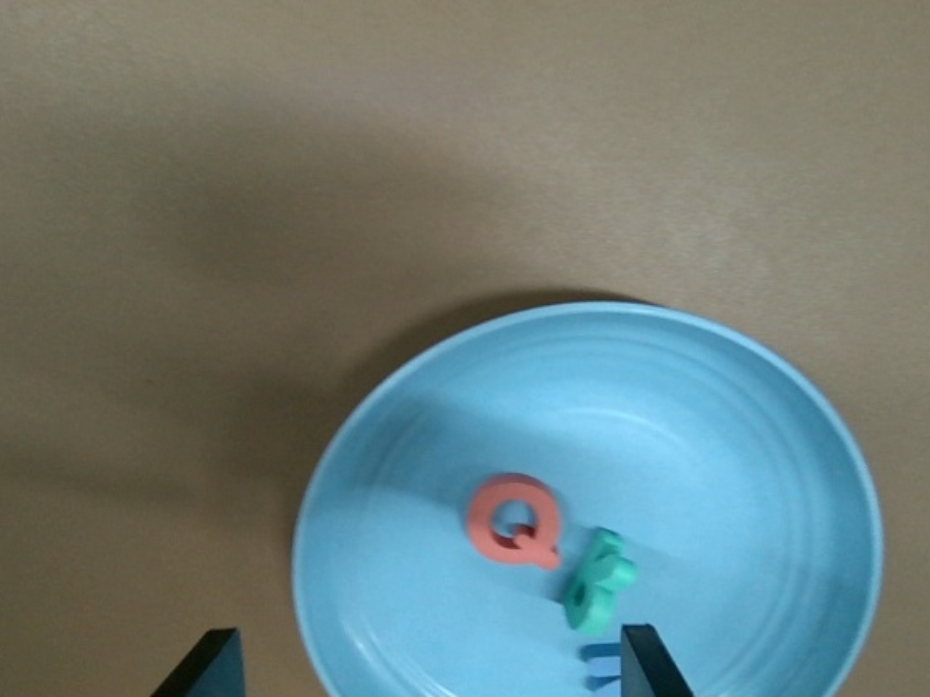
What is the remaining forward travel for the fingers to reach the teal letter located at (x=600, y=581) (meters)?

approx. 0.053 meters

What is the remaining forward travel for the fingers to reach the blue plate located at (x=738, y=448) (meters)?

approx. 0.060 meters

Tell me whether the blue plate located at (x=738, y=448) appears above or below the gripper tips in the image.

above

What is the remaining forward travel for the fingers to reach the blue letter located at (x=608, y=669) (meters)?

approx. 0.072 meters

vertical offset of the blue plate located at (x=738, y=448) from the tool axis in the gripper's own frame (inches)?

1.4 inches up

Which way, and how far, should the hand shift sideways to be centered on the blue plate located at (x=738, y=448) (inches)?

4.0 inches to the right

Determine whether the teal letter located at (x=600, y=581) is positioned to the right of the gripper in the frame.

yes

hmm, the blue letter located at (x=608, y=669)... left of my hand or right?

right

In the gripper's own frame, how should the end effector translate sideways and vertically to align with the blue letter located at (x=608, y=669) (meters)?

0.062 meters to the right, 0.051 meters down

